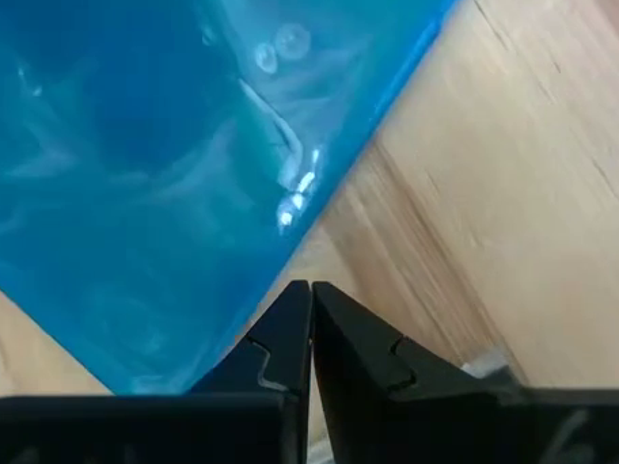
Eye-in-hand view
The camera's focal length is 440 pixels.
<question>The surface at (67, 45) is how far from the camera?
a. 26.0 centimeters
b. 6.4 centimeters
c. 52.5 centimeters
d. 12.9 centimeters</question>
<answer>d. 12.9 centimeters</answer>
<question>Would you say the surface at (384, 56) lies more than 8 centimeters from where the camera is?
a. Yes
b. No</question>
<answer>a. Yes</answer>
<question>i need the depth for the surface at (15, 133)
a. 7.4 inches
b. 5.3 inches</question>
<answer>b. 5.3 inches</answer>
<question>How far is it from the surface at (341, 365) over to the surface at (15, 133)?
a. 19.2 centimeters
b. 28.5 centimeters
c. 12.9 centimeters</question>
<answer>c. 12.9 centimeters</answer>
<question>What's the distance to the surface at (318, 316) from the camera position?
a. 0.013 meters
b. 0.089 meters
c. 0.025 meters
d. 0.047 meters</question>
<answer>b. 0.089 meters</answer>
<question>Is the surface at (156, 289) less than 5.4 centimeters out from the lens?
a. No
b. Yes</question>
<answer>a. No</answer>
